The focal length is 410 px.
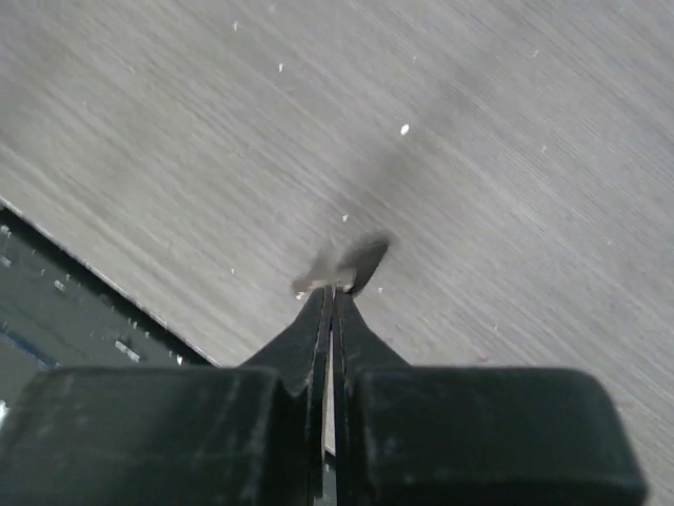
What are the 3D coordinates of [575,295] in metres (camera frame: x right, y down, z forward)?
(0.144, 0.026, 0.249)

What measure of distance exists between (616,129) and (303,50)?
0.603 ft

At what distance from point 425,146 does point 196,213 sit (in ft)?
0.467

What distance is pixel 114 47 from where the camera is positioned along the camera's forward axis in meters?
0.236

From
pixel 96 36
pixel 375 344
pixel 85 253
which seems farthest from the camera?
pixel 85 253

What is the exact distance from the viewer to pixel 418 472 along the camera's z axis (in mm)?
30

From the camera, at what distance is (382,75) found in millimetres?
233

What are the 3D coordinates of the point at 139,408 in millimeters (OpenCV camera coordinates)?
(-16, 12, 32)

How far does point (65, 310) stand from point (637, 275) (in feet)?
1.169

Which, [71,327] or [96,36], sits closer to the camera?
[96,36]

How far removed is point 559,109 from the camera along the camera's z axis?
23.2 cm

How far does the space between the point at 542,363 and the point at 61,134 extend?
0.327 m

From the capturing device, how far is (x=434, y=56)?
0.754ft

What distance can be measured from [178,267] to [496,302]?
197mm

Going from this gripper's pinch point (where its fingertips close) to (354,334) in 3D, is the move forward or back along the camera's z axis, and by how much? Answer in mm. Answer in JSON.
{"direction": "back", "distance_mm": 49}

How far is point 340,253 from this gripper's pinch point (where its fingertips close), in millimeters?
102

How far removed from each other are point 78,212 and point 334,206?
0.159 m

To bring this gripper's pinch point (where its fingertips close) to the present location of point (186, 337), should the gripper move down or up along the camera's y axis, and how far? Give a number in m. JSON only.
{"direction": "down", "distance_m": 0.037}

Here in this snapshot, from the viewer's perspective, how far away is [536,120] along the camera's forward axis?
233 mm

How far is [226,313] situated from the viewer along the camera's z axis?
0.260 meters

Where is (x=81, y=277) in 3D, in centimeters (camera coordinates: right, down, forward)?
(-16.3, 1.6, 26.0)

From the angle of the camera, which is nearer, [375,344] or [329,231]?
[375,344]

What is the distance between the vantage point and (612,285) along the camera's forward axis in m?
0.247

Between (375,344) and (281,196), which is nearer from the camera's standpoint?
(375,344)

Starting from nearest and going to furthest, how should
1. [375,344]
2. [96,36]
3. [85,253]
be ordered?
[375,344] → [96,36] → [85,253]

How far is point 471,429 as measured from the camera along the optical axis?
32mm

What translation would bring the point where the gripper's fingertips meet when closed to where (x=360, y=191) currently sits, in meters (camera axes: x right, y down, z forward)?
(0.016, -0.054, 0.094)
